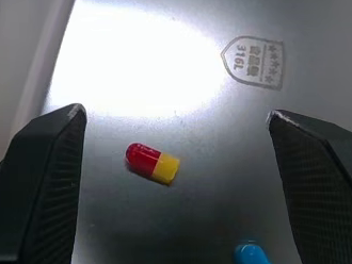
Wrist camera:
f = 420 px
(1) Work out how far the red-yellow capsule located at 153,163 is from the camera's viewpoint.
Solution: Roughly 13.6 centimetres
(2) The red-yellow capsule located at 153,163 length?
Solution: Roughly 1.8 centimetres
